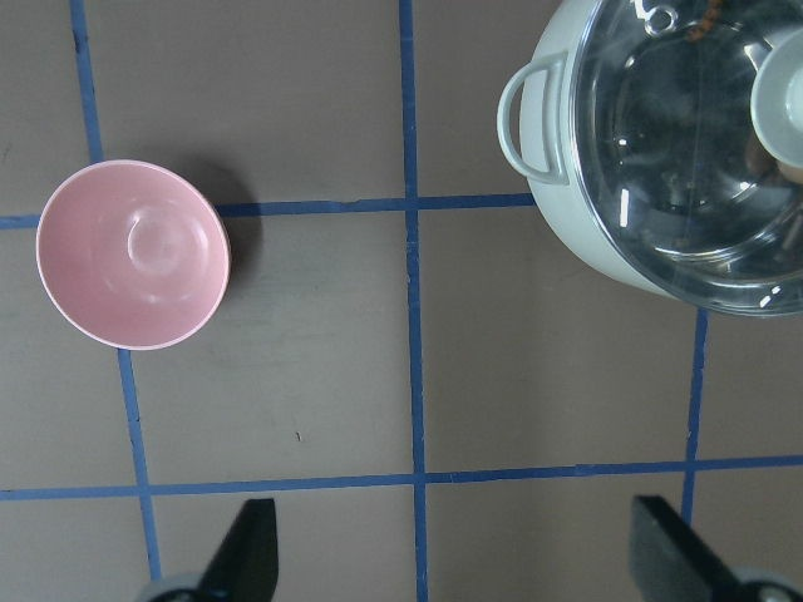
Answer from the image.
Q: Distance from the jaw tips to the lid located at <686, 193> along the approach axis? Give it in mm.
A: 266 mm
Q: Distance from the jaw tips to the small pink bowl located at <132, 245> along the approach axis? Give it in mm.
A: 300 mm
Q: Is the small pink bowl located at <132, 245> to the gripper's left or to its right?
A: Left
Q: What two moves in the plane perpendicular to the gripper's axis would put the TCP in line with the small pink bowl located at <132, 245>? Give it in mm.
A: 225 mm to the left, 71 mm up
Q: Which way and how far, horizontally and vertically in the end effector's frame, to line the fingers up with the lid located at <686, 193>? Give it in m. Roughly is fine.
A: 0.19 m to the right, 0.11 m up
